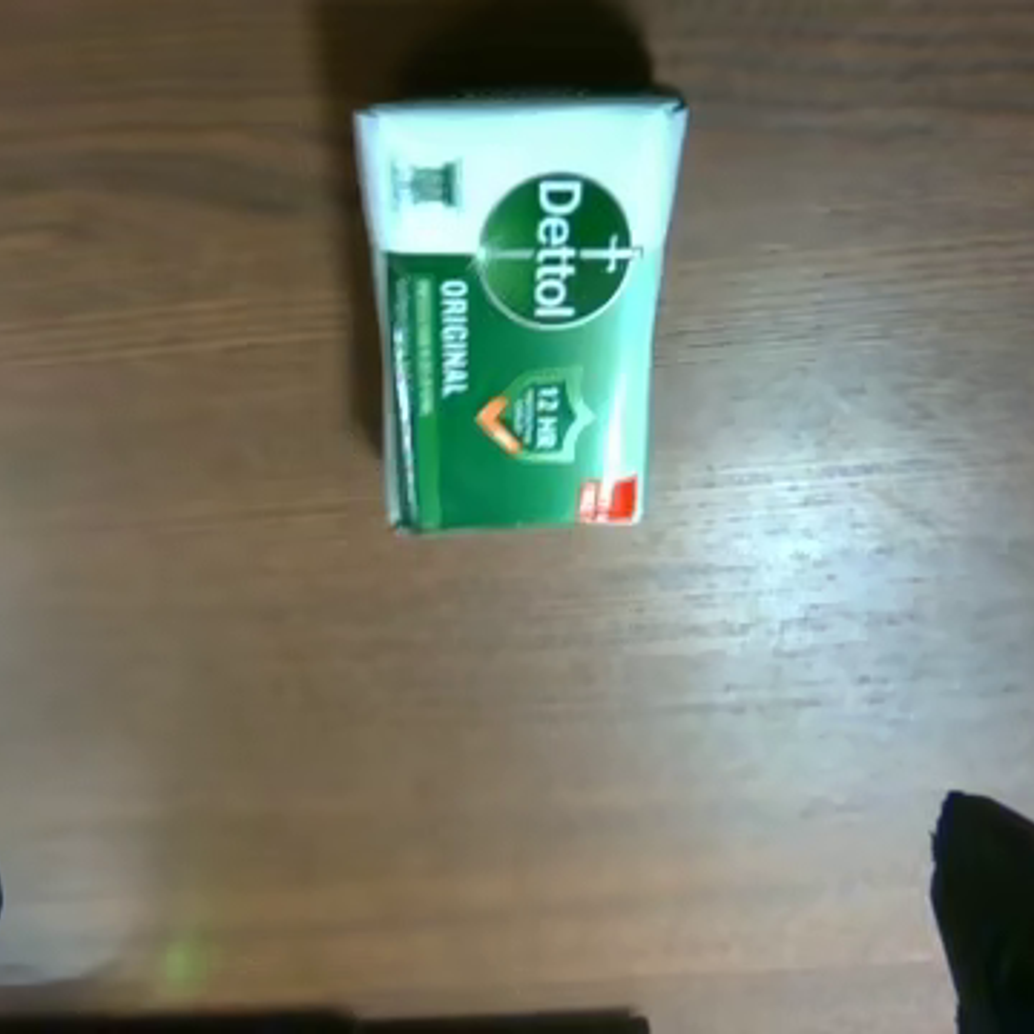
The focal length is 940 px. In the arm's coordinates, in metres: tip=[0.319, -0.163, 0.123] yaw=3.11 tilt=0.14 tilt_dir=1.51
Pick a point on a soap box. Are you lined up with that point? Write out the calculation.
Soap box: pixel (524, 323)
Spot straight below the gripper: (444, 412)
Error right in the picture ≈ 0.014 m
Error up in the picture ≈ 0.018 m
Picture right, in the arm's axes = (cos(yaw), sin(yaw)) = (cos(3.11), sin(3.11)) = (-1.000, 0.032)
Picture up, in the arm's axes = (-sin(yaw), cos(yaw)) = (-0.032, -1.000)
Move = error right * picture right + error up * picture up = 0.014 * (-1.000, 0.032) + 0.018 * (-0.032, -1.000) = (-0.015, -0.018) m
Goal = tip + move = (0.319, -0.163) + (-0.015, -0.018) = (0.304, -0.181) m
Distance to move = sqrt((-0.015)^2 + (-0.018)^2) = 0.023 m
Lined up (within 0.02 m)? 0.023 >= 0.02, so no
